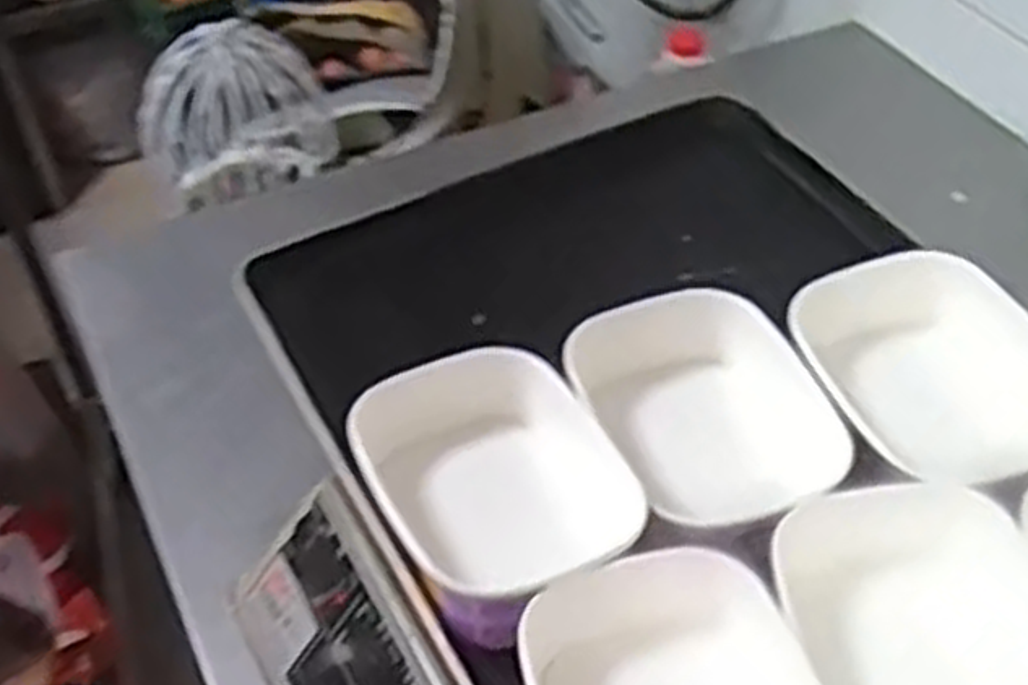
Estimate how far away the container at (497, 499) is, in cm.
65.6
